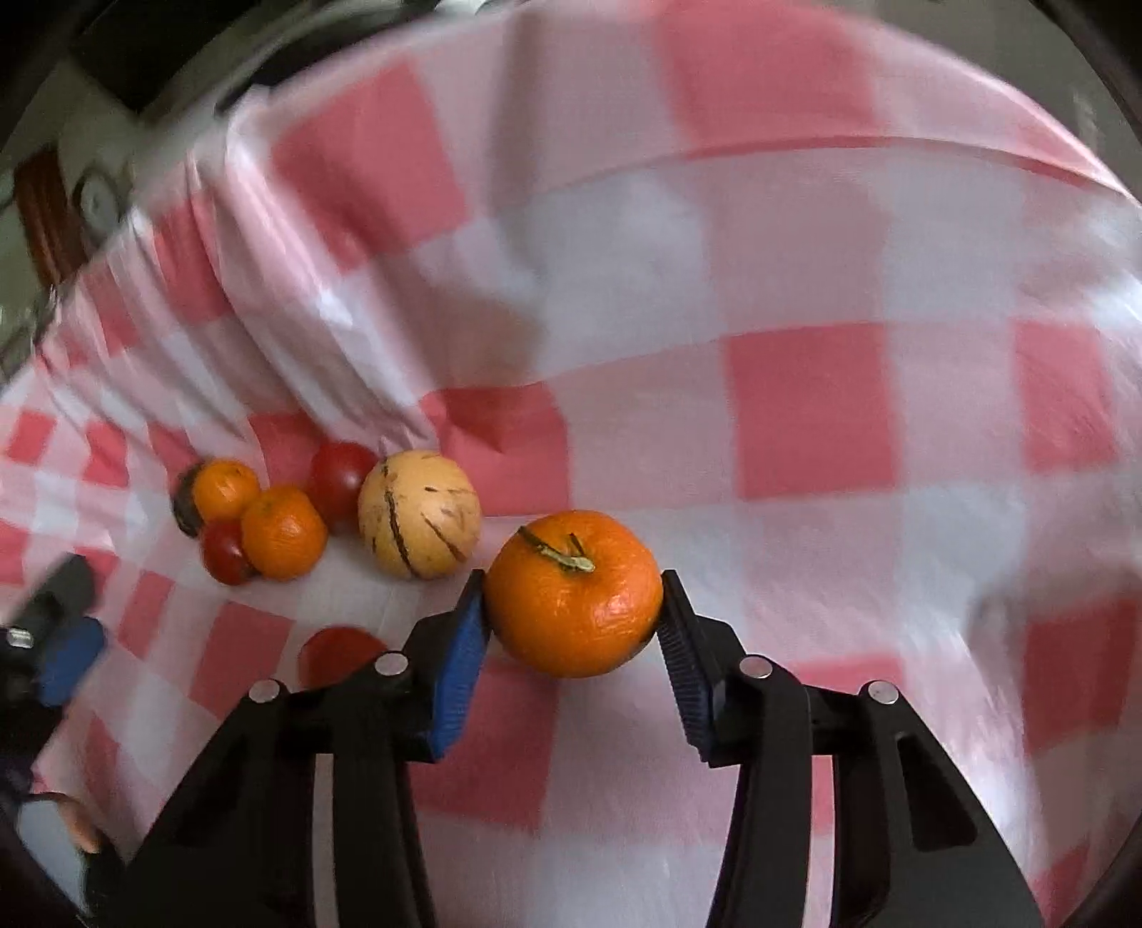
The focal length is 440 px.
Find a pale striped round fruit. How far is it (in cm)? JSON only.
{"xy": [419, 525], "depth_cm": 13.0}
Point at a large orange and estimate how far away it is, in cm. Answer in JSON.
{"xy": [574, 607], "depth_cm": 9.5}
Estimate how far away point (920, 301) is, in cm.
9.7
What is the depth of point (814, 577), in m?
0.124
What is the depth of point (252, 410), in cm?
17.3
